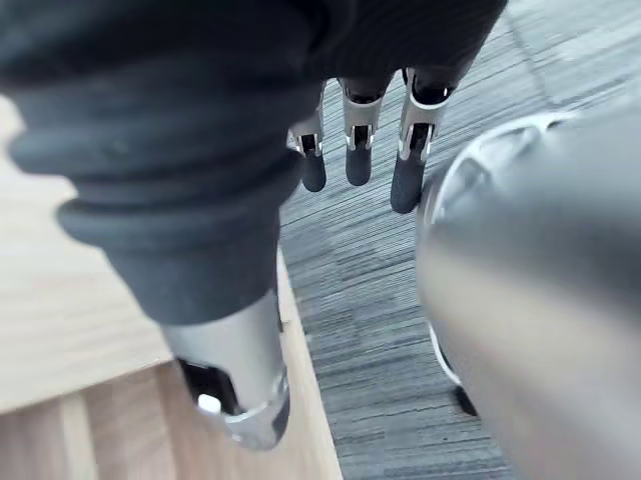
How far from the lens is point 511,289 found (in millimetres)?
129

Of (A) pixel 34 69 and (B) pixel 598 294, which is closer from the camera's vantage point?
(A) pixel 34 69

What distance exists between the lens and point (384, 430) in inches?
22.94

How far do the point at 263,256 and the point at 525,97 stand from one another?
66.9 cm

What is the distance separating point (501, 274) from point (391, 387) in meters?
0.518

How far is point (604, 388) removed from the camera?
0.098 metres

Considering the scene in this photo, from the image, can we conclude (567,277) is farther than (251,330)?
Yes

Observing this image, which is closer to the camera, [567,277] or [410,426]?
[567,277]

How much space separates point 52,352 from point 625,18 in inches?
35.17

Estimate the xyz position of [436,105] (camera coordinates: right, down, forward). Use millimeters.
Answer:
(52, -61, 126)

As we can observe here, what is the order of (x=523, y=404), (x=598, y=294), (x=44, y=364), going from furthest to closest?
1. (x=44, y=364)
2. (x=523, y=404)
3. (x=598, y=294)

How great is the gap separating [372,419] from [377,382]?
7.2 centimetres

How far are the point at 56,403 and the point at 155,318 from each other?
0.897ft

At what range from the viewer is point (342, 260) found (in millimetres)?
633

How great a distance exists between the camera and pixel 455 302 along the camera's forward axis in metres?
0.155

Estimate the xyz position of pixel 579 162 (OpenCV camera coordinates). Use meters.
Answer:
(0.086, -0.029, 0.097)

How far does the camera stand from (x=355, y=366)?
610 millimetres

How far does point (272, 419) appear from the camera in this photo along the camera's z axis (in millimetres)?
75

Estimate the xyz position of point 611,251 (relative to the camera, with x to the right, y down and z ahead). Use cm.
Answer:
(10.2, 0.0, 10.3)

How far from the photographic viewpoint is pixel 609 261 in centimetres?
10.2

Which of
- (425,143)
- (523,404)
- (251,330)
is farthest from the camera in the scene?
(425,143)

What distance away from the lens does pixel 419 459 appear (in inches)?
21.95

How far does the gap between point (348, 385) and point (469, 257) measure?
21.02 inches
